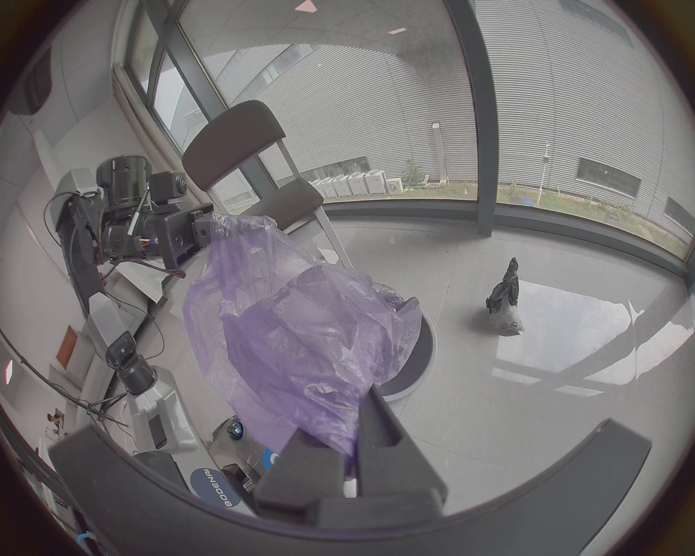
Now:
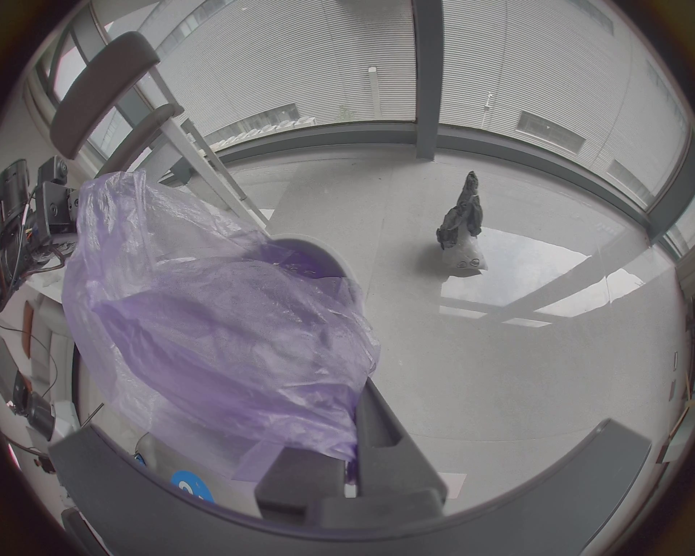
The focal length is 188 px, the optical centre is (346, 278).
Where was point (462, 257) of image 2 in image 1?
[503, 321]
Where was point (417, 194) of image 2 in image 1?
[475, 267]
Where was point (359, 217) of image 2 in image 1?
[430, 282]
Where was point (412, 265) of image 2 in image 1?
[467, 323]
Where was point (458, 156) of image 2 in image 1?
[512, 233]
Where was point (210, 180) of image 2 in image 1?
[335, 248]
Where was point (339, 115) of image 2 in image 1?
[416, 193]
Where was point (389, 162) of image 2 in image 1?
[455, 237]
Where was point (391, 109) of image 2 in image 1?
[457, 191]
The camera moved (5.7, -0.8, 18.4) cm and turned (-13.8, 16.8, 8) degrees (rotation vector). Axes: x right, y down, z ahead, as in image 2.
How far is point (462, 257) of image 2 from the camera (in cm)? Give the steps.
Same point in image 1: (503, 321)
Lens distortion: too large to triangulate
Estimated depth ~ 36.4 cm
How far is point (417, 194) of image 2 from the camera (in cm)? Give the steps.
Same point in image 1: (475, 267)
Lens distortion: too large to triangulate
Estimated depth ~ 50.7 cm
